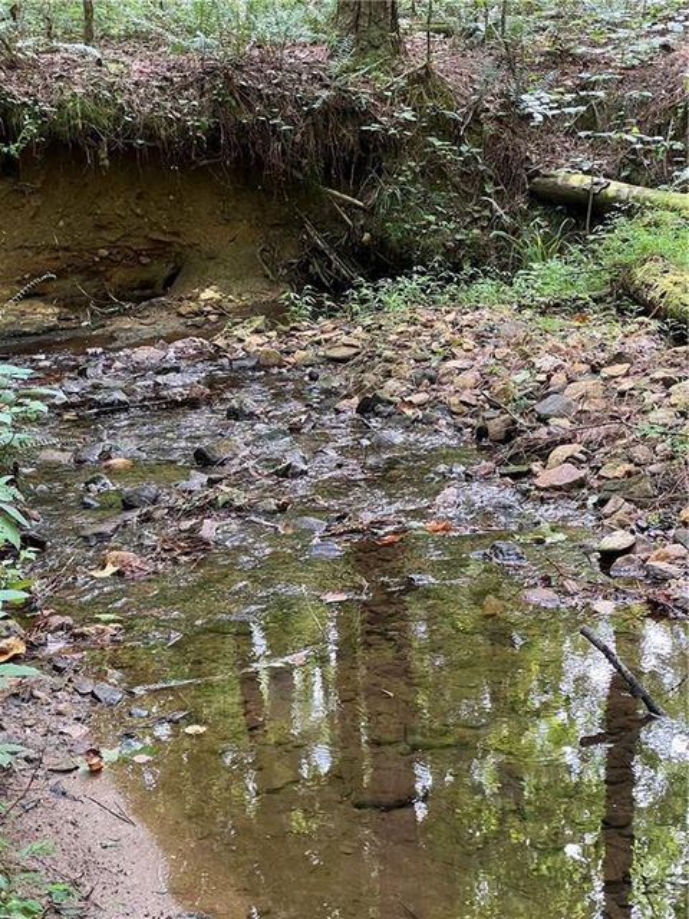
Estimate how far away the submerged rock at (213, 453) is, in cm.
497.3
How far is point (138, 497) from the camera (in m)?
4.396
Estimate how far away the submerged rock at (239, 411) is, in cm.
585.2
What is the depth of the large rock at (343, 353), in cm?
696.1
